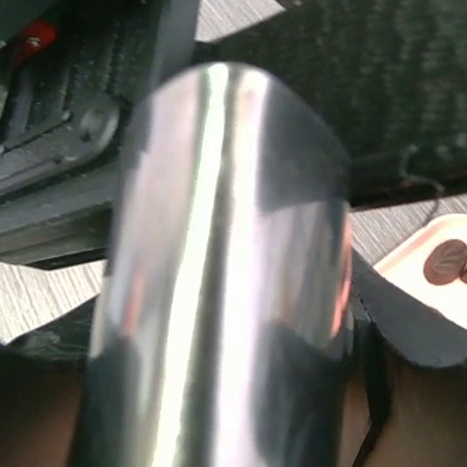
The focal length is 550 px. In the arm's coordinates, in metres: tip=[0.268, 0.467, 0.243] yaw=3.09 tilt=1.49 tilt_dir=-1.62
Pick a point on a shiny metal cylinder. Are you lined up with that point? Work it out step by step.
Shiny metal cylinder: at (207, 293)
Going straight down, the gripper lands at: (262, 419)
Offset right in the image ≈ -0.003 m
Offset up in the image ≈ -0.052 m (measured parallel to the ground, though from here the point appears above the landing spot)
Image right, in the arm's axes = (cos(yaw), sin(yaw)) = (cos(3.09), sin(3.09)) = (-0.999, 0.052)
Image up, in the arm's axes = (-sin(yaw), cos(yaw)) = (-0.052, -0.999)
Move = offset right × image right + offset up × image up = -0.003 × (-0.999, 0.052) + (-0.052) × (-0.052, -0.999) = (0.006, 0.052) m
Goal = tip + move = (0.268, 0.467) + (0.006, 0.052) = (0.274, 0.519) m
Length of the move = √(0.006² + 0.052²) = 0.052 m
Lined up (within 0.02 m)? 0.052 ≥ 0.02, so no
